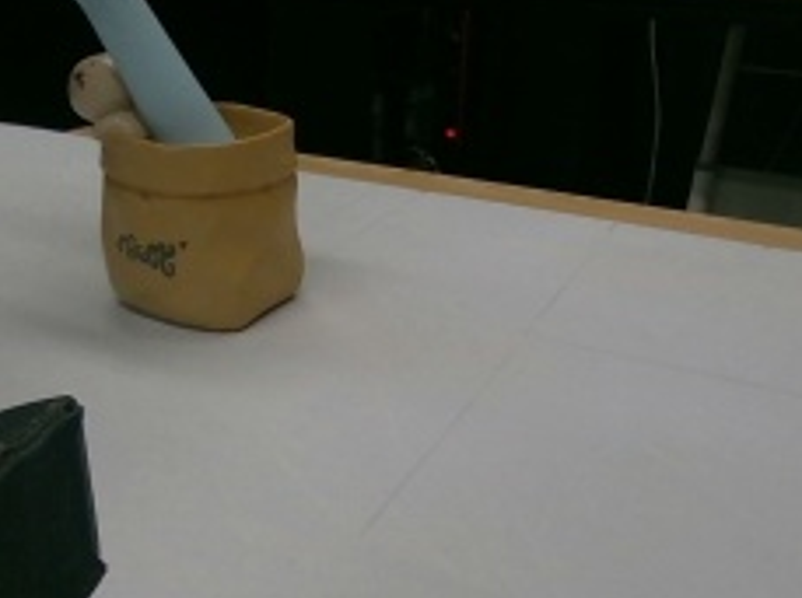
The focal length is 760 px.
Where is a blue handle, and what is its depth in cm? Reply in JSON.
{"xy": [141, 71], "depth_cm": 27.8}
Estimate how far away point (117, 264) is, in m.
0.317
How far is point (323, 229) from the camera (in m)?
0.417
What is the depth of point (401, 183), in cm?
50.8
